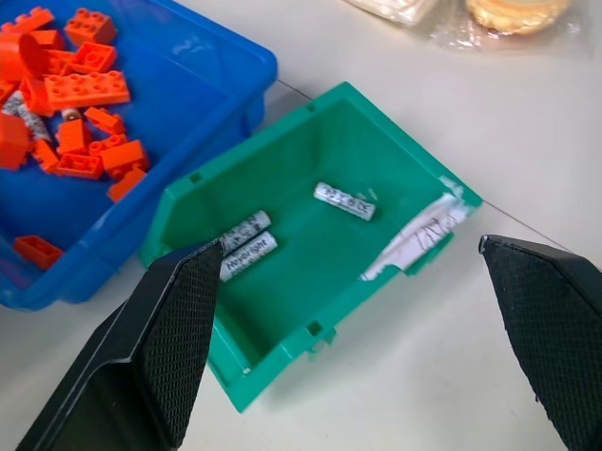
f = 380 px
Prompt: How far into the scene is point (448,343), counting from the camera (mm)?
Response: 243 mm

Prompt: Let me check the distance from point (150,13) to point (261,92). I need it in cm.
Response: 12.5 cm

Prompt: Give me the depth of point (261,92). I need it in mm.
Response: 272 mm

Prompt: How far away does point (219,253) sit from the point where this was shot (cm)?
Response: 9.9 cm

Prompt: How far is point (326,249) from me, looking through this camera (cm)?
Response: 26.6 cm

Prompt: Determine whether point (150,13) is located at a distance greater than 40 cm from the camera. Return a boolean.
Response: False

